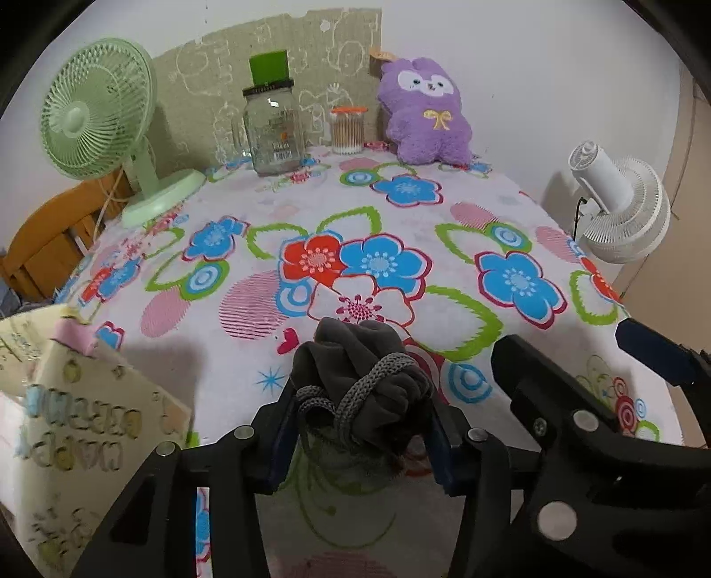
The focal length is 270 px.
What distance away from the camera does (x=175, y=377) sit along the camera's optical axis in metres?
0.147

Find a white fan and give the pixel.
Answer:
(622, 208)

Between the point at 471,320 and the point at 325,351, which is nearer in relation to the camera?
the point at 325,351

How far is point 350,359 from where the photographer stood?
101 millimetres

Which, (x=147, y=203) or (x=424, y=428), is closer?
(x=424, y=428)

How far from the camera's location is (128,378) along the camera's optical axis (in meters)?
0.083

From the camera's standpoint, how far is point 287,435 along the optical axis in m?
0.082

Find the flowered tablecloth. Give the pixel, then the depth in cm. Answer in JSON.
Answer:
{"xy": [400, 213], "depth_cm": 25.5}

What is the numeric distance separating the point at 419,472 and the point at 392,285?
0.123 metres

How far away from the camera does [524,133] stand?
431mm

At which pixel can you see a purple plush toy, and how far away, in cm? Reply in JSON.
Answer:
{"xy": [424, 113], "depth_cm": 30.8}

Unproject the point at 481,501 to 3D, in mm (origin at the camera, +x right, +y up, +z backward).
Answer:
(29, -45, -48)

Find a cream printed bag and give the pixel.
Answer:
[84, 427]

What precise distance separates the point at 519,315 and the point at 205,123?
57.0cm

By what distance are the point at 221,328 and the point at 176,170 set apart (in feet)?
1.577

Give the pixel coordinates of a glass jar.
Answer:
(273,129)

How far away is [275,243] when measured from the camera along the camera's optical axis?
0.760 feet

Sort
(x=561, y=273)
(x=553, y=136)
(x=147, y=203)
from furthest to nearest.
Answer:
(x=553, y=136), (x=147, y=203), (x=561, y=273)

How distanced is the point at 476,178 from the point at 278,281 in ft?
0.999

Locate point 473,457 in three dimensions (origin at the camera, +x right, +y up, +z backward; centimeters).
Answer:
(3.3, -4.3, -6.7)

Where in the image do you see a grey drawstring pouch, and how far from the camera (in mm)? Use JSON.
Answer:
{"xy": [368, 382], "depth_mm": 89}

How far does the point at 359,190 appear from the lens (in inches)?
11.57

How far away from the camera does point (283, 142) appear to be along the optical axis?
1.032ft
